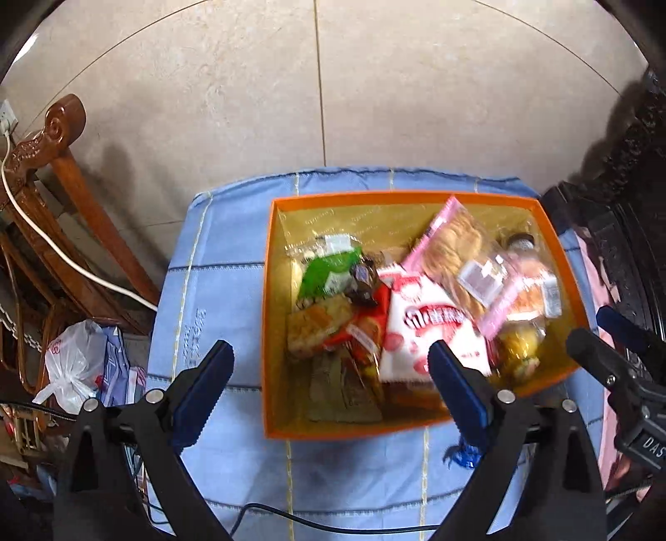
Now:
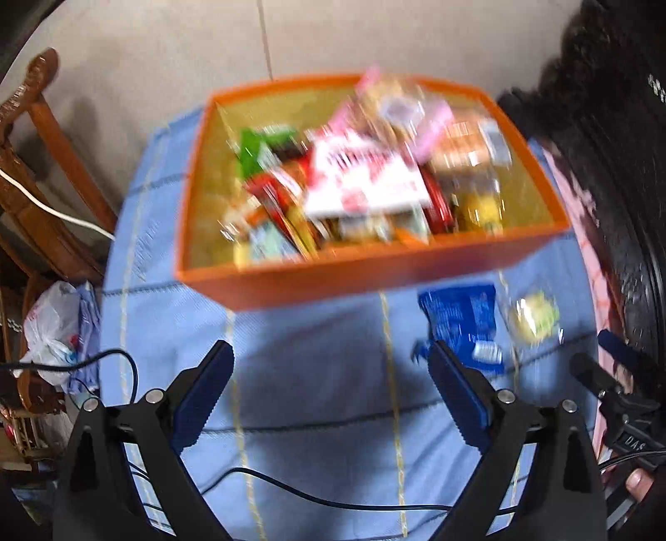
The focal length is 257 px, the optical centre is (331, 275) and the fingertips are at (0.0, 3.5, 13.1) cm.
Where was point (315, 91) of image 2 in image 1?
[381, 205]
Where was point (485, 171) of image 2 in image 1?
[536, 321]
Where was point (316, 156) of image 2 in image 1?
[393, 314]
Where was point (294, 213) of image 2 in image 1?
[368, 369]
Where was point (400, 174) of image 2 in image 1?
[468, 342]
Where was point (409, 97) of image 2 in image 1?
[488, 262]
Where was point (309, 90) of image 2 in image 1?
[375, 204]
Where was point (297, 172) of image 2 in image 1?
[375, 330]
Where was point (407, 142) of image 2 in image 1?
[481, 313]
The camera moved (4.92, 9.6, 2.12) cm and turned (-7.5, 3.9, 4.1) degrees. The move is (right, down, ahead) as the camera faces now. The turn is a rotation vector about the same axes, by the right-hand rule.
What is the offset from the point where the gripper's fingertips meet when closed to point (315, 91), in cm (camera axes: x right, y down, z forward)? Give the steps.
Same point in image 1: (381, 205)
Lens distortion: too large to triangulate
Depth ≈ 23.9 cm
Right of the camera ≈ -1.8 cm
Down from the camera ≈ -21.1 cm
Offset = (right, down, depth) − fingertips = (-1.8, -21.1, 23.9) − (0.0, 3.5, 13.1) = (-1.8, -24.6, 10.8) cm
Between the fingers? no
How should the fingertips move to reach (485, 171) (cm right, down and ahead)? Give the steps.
Same point in image 1: (536, 321)
Lens distortion: too large to triangulate
Depth ≈ 18.7 cm
Right of the camera ≈ 14.0 cm
Down from the camera ≈ -9.4 cm
Offset = (right, down, depth) − fingertips = (14.0, -9.4, 18.7) − (0.0, 3.5, 13.1) = (14.0, -12.9, 5.6) cm
Between the fingers? no
